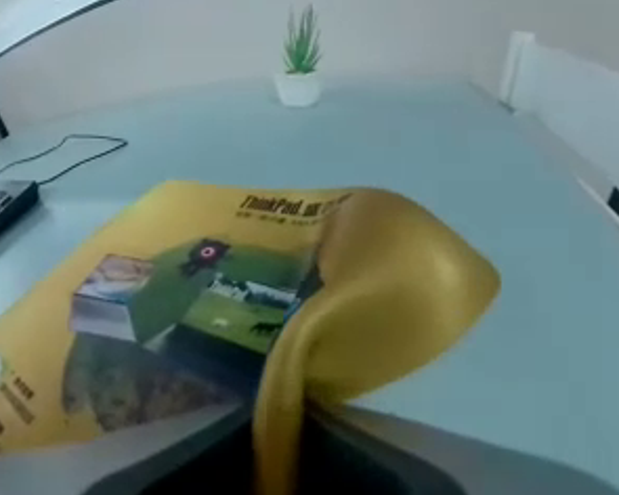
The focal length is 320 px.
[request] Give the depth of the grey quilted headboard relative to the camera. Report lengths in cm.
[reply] I don't see any grey quilted headboard in this image.
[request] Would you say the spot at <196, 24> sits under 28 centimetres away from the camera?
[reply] Nope.
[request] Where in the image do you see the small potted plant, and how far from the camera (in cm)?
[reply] <303, 57>, 37.6 centimetres
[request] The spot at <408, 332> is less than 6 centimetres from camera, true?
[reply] Nope.
